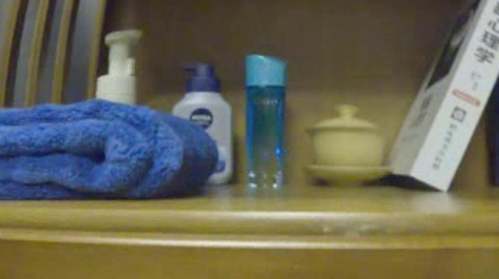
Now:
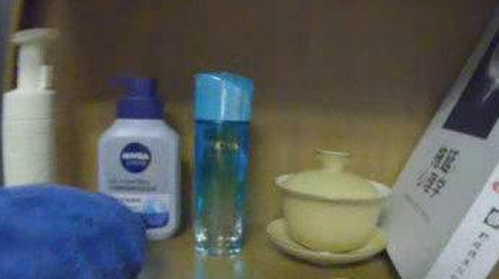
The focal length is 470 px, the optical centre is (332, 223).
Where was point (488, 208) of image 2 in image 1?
[452, 108]
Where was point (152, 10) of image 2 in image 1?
[204, 25]
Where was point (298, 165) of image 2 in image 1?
[321, 119]
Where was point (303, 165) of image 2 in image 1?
[324, 118]
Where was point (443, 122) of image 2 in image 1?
[427, 85]
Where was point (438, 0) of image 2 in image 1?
[411, 7]
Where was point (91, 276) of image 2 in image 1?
[194, 136]
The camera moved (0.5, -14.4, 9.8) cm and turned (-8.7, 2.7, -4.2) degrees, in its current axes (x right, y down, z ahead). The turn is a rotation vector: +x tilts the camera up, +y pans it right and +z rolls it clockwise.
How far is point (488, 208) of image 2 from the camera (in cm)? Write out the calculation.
Match in image 1: (452, 108)
Lens distortion: too large to triangulate
Estimated depth ≈ 24.7 cm
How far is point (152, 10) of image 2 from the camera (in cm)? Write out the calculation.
Match in image 1: (204, 25)
Lens distortion: too large to triangulate
Estimated depth ≈ 35.3 cm
